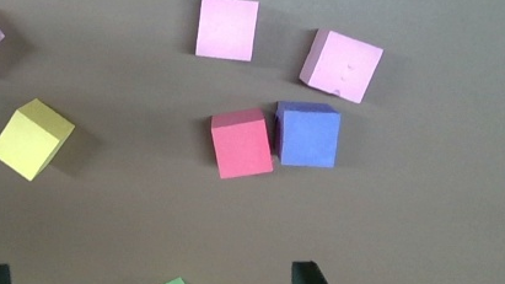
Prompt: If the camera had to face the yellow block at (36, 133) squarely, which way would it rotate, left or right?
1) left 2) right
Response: 1

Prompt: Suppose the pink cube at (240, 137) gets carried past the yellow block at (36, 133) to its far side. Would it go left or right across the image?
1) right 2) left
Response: 2

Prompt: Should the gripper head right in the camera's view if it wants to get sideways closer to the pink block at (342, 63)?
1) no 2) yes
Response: 2

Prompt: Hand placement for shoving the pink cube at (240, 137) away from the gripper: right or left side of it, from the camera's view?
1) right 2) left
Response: 2

